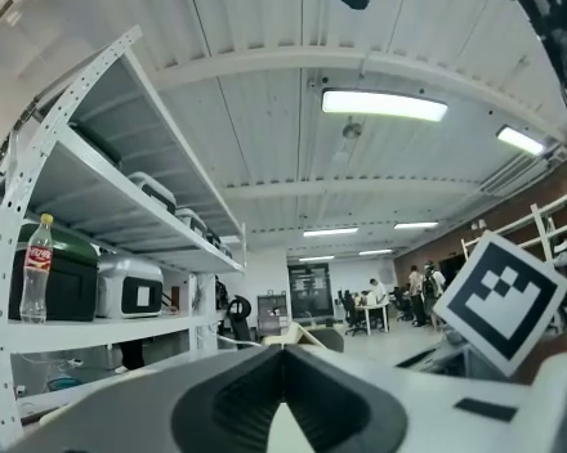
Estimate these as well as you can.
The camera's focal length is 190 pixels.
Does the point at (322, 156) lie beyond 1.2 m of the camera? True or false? true
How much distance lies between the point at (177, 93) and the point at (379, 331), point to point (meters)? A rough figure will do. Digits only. 5.75
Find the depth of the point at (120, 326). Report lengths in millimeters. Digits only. 377
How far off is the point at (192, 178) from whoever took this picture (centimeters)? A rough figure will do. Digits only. 114
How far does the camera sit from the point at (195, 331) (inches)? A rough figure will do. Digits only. 69
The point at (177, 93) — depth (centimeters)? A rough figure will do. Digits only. 151
